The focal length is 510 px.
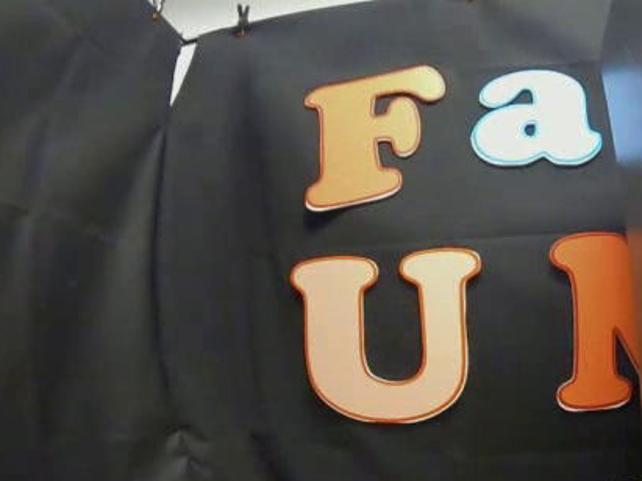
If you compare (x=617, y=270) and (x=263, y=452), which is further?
(x=263, y=452)

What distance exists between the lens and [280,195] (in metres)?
0.955

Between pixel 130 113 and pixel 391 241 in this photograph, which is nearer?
pixel 391 241

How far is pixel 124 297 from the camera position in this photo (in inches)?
34.64

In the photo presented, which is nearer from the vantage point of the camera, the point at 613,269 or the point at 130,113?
the point at 613,269

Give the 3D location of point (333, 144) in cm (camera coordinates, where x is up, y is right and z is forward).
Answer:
(20.6, 1.7, 94.7)

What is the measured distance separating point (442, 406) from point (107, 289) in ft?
2.067

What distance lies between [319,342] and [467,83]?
61.8 cm

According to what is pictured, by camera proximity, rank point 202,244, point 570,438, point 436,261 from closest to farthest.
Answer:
point 570,438
point 436,261
point 202,244

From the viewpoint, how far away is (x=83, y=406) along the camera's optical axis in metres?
0.735

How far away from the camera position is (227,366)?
89.9 centimetres

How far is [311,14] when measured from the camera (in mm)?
1145

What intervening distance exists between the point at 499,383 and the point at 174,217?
688 millimetres

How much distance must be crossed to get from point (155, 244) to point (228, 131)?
0.966 ft

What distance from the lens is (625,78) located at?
1.511ft

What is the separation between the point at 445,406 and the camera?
0.700 metres

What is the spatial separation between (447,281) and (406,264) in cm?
7.5

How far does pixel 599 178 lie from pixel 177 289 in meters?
0.778

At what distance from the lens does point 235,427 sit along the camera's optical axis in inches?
33.90

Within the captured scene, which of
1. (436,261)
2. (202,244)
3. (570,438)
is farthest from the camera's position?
(202,244)

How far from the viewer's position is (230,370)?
0.898m

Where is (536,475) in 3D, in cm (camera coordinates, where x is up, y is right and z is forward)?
(-40.3, 29.5, 61.8)

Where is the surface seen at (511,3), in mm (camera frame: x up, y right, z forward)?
(647, 395, 1001)
